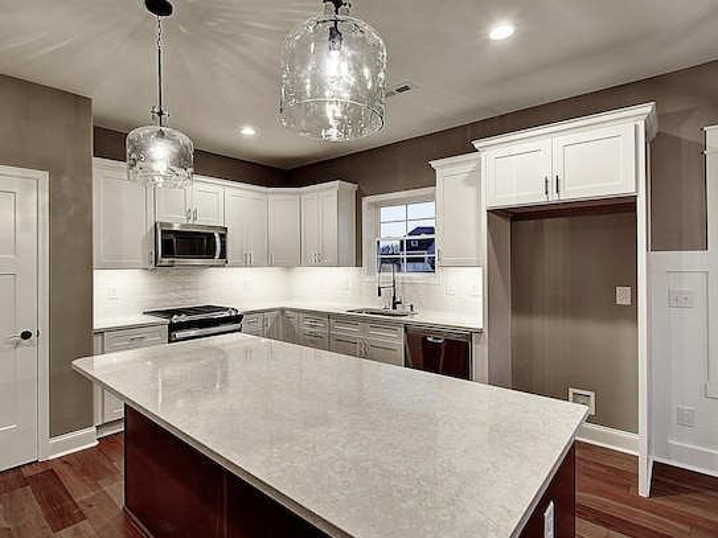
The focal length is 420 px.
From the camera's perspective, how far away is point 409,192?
434 cm

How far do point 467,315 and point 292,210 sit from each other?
2.35 metres

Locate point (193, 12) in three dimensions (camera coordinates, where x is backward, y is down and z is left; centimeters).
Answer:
(-213, -133, 86)

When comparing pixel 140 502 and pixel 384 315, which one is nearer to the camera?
pixel 140 502

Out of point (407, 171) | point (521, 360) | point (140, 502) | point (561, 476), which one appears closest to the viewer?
point (561, 476)

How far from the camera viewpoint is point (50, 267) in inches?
116

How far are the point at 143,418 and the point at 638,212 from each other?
2994 mm

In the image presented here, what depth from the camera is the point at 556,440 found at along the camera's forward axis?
124cm

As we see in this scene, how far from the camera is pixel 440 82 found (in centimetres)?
304

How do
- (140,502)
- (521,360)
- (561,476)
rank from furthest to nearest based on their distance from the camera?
1. (521,360)
2. (140,502)
3. (561,476)

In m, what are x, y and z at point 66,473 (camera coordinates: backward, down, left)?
(-2.73, 1.39, 1.99)

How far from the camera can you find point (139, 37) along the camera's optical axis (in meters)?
2.34

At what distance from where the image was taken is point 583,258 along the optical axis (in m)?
3.26

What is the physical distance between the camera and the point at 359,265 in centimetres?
481

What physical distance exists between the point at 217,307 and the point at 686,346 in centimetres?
406

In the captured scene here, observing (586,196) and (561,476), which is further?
(586,196)

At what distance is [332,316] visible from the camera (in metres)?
4.25

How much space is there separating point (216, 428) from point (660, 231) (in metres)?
3.11

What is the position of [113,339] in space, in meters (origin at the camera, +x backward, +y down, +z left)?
(-3.32, 0.57, 2.02)

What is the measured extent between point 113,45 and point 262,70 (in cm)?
89

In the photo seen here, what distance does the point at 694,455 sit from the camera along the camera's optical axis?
2.87 meters

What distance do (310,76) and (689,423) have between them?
3256mm

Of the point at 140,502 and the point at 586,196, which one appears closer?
the point at 140,502
